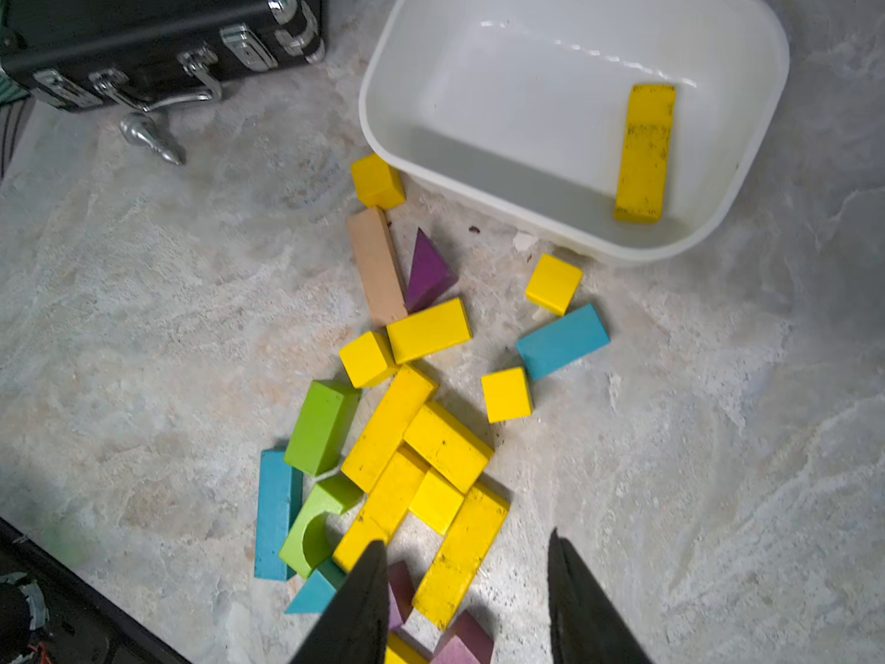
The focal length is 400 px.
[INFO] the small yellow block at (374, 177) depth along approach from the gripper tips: 26.4 centimeters
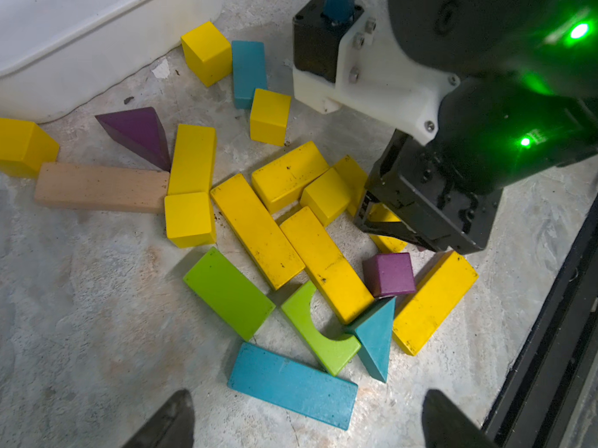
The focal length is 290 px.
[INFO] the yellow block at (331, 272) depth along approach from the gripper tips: 12.8 centimeters
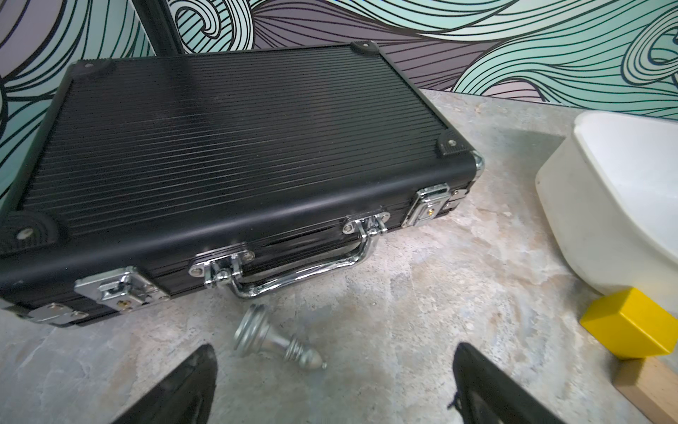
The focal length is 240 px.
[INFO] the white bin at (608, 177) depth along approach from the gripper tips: 10.2 centimeters
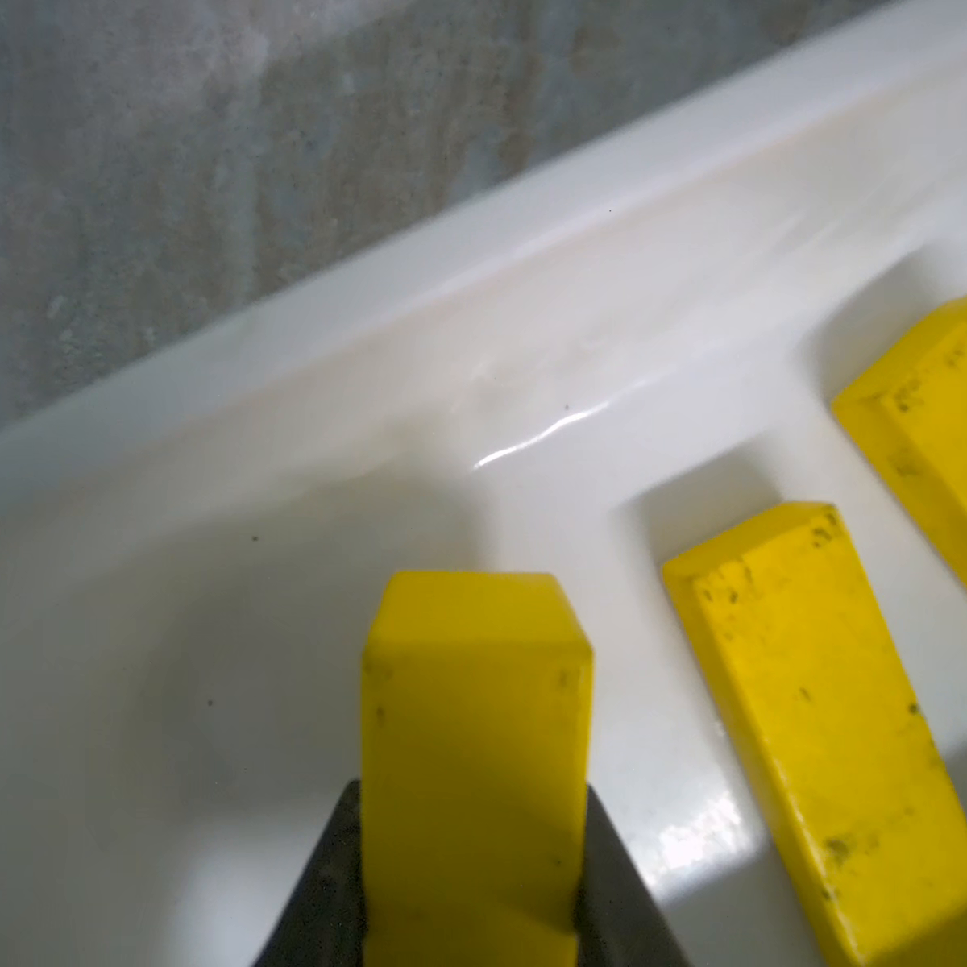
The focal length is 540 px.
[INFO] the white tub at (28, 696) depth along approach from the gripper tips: 1.7 centimeters
